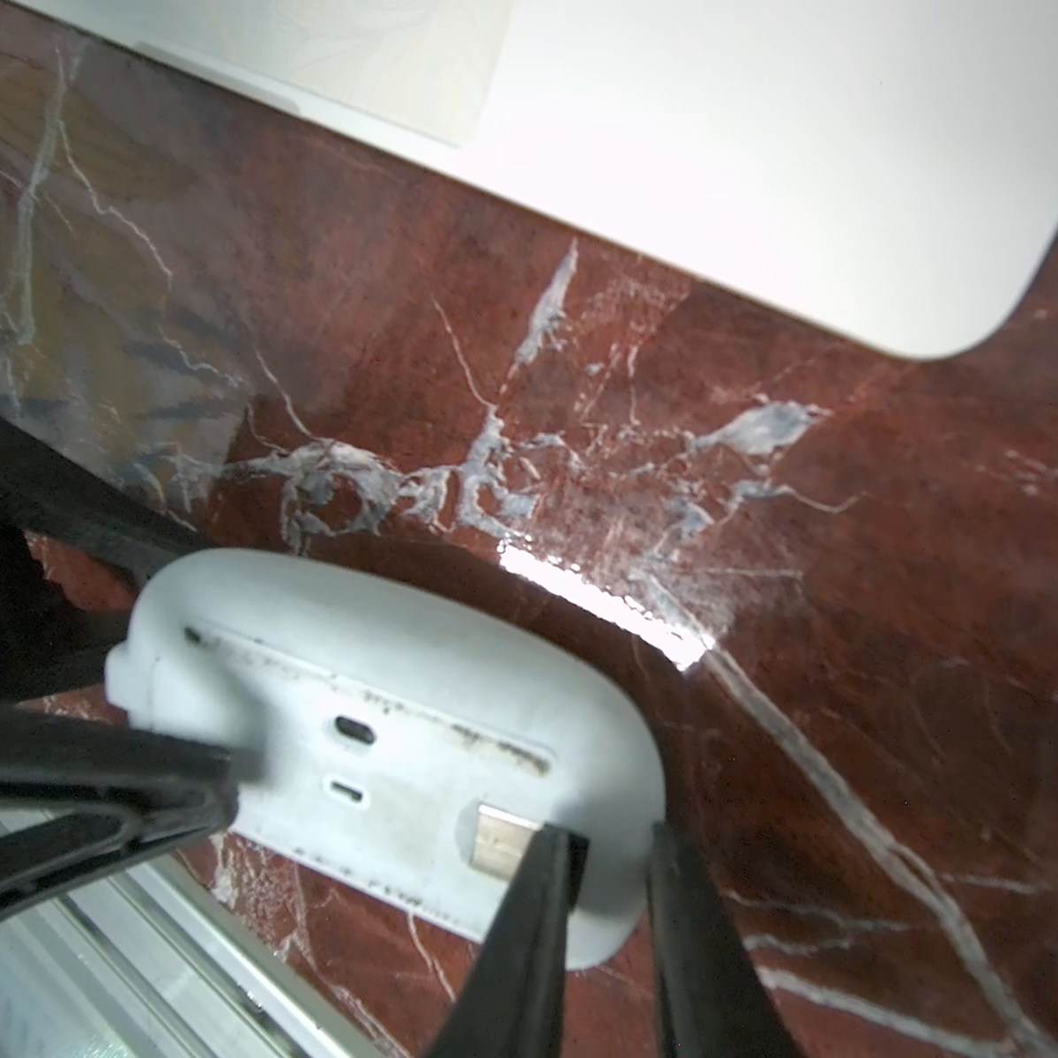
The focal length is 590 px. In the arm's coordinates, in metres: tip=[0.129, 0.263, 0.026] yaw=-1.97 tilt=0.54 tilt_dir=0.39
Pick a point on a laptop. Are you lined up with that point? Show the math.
Laptop: pixel (847, 156)
Going straight down, the gripper lands at: (611, 858)
Error right in the image ≈ 0.031 m
Error up in the image ≈ 0.097 m
Image right, in the arm's axes = (cos(yaw), sin(yaw)) = (cos(-1.97), sin(-1.97)) = (-0.389, -0.921)
Image up, in the arm's axes = (-sin(yaw), cos(yaw)) = (0.921, -0.389)
Move = error right * image right + error up * image up = 0.031 * (-0.389, -0.921) + 0.097 * (0.921, -0.389) = (0.077, -0.066) m
Target = tip + move = (0.129, 0.263) + (0.077, -0.066) = (0.206, 0.197) m
Distance to move = sqrt(0.077^2 + (-0.066)^2) = 0.101 m
Lined up (within 0.02 m)? 0.101 >= 0.02, so no
